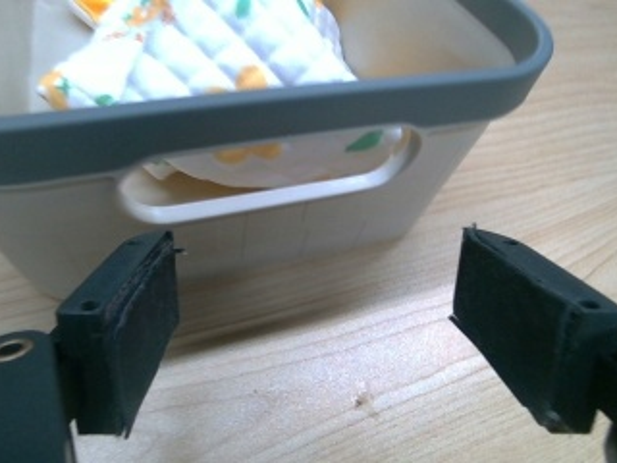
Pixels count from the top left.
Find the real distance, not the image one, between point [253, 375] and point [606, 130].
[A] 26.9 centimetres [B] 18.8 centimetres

A

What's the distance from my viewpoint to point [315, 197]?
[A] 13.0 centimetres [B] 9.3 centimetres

A

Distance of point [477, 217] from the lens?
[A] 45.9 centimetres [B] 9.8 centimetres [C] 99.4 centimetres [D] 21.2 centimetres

D

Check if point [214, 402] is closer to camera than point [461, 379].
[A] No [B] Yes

B

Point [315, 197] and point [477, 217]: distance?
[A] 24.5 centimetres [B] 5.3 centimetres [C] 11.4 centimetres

C

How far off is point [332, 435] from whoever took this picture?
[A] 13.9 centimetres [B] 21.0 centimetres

A

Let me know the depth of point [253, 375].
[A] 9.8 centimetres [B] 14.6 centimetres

B

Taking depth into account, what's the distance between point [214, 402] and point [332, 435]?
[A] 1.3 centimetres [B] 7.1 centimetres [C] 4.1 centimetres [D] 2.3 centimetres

C

